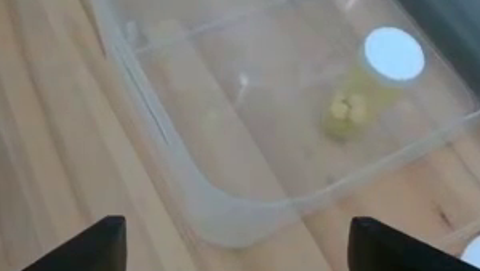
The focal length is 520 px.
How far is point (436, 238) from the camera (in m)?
0.252
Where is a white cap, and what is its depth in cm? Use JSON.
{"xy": [391, 55], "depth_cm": 21.9}
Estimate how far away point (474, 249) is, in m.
0.179
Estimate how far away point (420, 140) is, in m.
0.277
